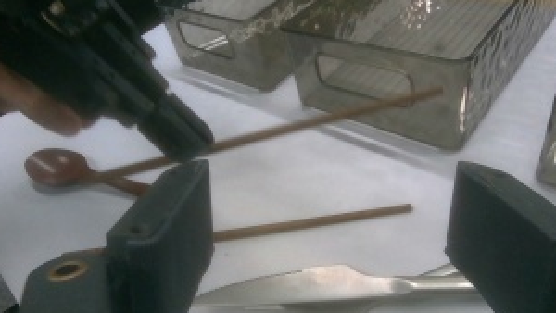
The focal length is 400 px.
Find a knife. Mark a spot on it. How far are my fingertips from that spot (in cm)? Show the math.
Where the fingertips would meet: pixel (326, 183), depth ≈ 11.2 cm
Knife: pixel (325, 284), depth ≈ 22.0 cm
Forward = object depth - fingertip depth = 22.0 - 11.2 = 10.8 cm
Right of the fingertips ≈ 0.8 cm
Down from the fingertips ≈ 6.2 cm
Total distance = sqrt(forward^2 + right^2 + down^2) = sqrt(10.8^2 + 0.8^2 + 6.2^2) = 12.5 cm
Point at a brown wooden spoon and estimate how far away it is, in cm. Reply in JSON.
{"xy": [56, 165], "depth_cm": 34.8}
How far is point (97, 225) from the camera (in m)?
0.32
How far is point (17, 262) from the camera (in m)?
0.30
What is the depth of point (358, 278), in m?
0.22
